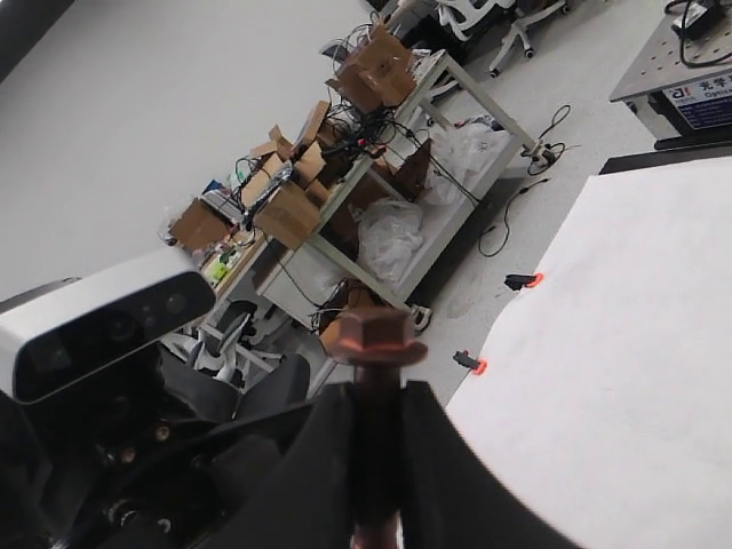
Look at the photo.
### Is the width of the box at (288, 217) above 0.1 metres? Write 1 for yes and 0 for no.
1

### how far away is the box at (288, 217) from the camera in this shot
Roughly 1.96 metres.

